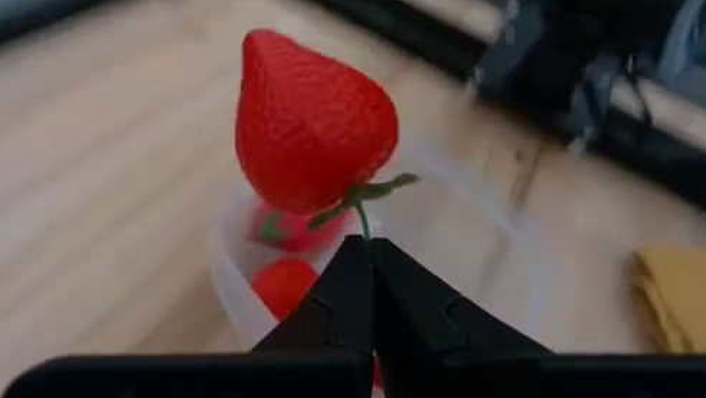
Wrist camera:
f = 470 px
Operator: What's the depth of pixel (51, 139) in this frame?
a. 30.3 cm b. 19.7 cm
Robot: a
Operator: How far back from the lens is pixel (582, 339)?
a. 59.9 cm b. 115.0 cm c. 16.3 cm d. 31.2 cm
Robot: d
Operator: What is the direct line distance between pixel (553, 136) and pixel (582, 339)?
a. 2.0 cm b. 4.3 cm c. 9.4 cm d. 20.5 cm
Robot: d
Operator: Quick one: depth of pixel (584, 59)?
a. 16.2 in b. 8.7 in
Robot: a
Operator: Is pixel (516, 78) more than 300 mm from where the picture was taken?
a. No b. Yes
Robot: b
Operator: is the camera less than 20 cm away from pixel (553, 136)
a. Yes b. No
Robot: b
